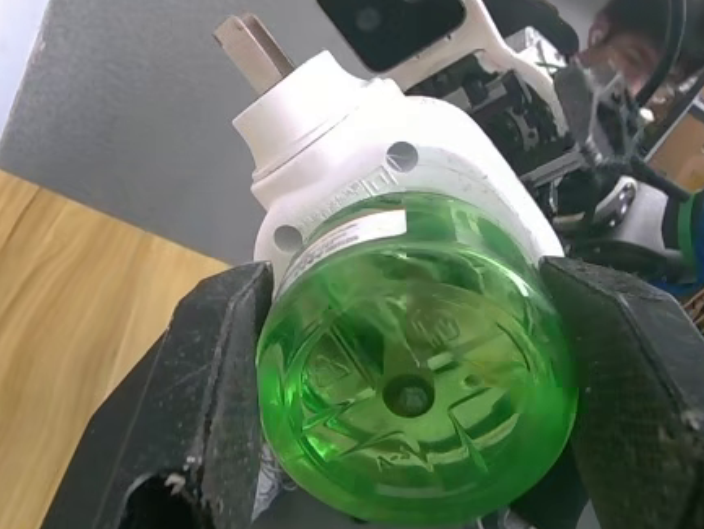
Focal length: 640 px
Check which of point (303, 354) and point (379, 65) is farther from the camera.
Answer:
point (379, 65)
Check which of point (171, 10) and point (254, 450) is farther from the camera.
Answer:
point (171, 10)
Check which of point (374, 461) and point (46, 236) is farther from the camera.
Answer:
point (46, 236)
